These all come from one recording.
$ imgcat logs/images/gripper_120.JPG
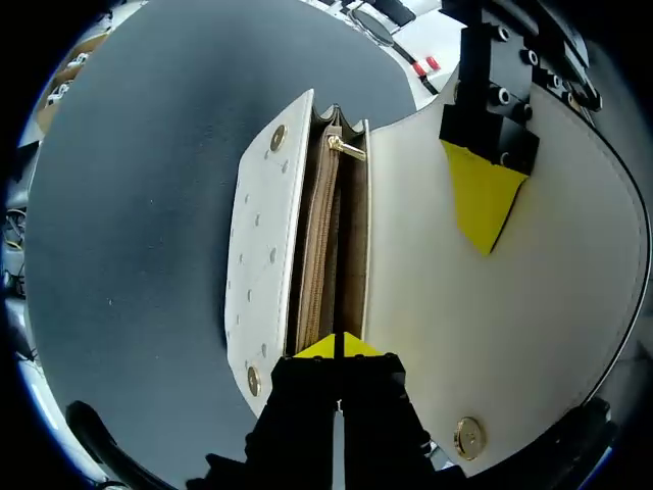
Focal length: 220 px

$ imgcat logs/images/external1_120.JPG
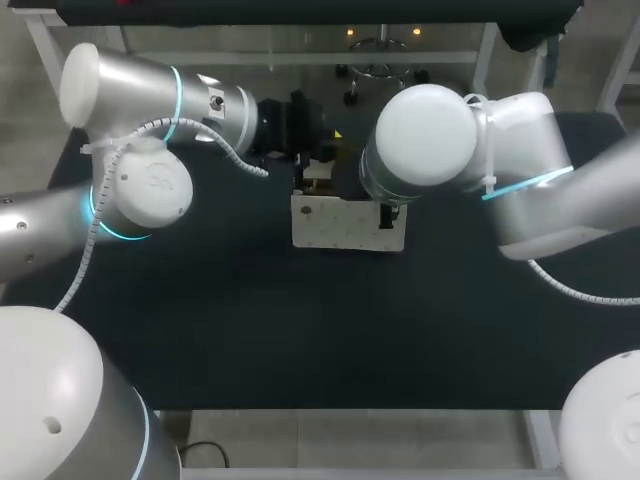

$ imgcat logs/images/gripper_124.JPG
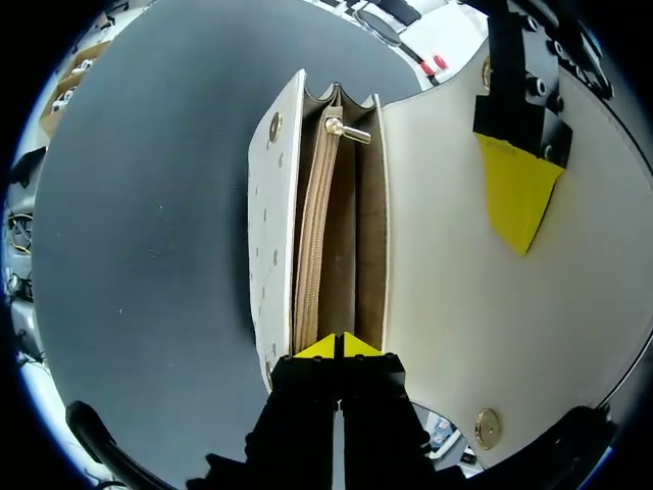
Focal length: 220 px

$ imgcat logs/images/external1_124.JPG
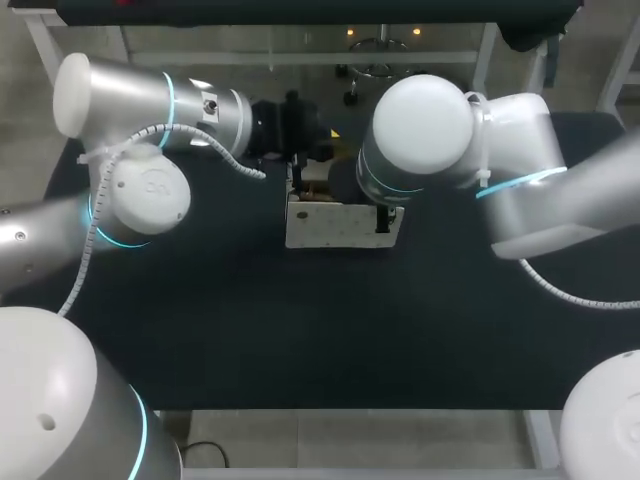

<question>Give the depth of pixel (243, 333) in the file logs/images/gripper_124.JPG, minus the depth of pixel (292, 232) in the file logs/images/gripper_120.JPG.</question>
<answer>79 millimeters</answer>
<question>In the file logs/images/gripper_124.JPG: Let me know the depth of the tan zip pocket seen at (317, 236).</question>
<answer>99 millimeters</answer>
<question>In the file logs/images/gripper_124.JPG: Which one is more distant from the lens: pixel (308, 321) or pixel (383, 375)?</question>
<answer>pixel (308, 321)</answer>
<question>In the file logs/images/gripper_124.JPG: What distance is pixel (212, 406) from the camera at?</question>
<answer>152 millimeters</answer>
